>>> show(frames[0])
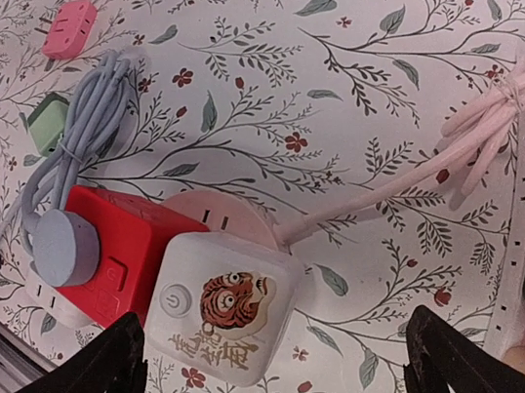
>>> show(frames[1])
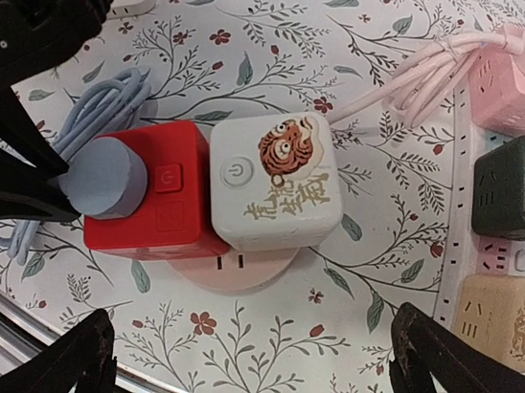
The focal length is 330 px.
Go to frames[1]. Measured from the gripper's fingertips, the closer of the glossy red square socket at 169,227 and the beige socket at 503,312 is the glossy red square socket.
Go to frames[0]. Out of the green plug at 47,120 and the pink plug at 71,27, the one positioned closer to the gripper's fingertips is the green plug.
